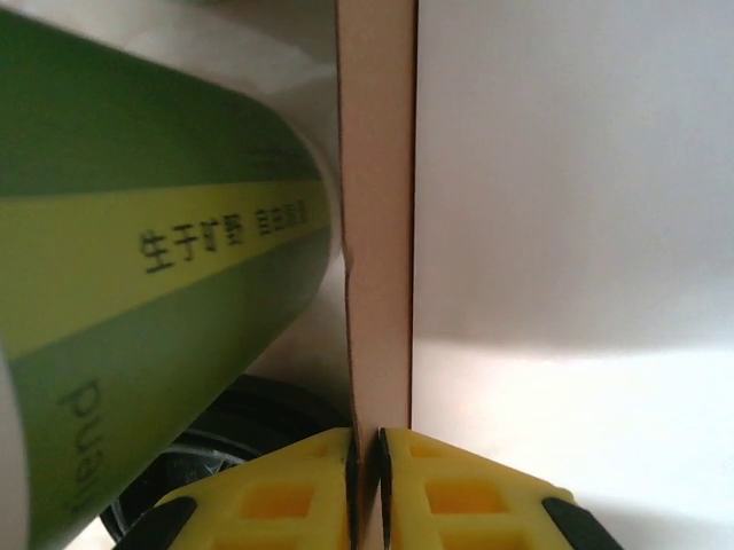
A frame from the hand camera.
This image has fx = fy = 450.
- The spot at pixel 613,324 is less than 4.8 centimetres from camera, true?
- no
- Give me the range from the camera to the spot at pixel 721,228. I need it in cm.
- 10.1 centimetres or so.
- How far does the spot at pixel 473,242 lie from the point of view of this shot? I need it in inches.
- Looks like 4.6 inches.
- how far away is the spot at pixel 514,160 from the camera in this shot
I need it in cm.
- Close to 10.9 centimetres.
